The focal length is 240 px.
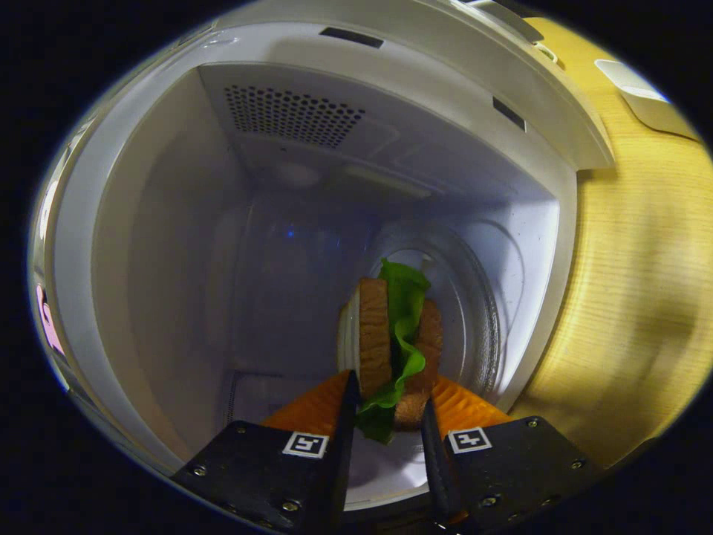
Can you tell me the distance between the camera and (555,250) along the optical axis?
9.5 cm

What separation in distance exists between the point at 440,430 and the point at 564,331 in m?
0.119

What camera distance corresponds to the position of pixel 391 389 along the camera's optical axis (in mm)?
94

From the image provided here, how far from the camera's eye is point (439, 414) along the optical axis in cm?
8.0

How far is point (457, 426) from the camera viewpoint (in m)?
0.067

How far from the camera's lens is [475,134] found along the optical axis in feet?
0.236

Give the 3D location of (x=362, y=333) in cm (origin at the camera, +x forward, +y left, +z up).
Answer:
(10.9, -0.3, -3.5)

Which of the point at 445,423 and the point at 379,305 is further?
the point at 379,305

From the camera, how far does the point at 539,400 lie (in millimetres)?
109

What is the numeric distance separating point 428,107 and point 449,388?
0.144 meters

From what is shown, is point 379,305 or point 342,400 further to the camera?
point 379,305

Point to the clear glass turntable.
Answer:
[474, 311]

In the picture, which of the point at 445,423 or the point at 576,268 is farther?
the point at 576,268

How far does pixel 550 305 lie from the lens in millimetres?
101

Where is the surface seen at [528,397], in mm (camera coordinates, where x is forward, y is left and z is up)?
(119, -128, -114)

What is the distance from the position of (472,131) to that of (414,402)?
13.5 centimetres

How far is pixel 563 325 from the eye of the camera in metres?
0.111

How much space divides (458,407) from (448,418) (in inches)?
0.41

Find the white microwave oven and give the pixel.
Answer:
[147,223]
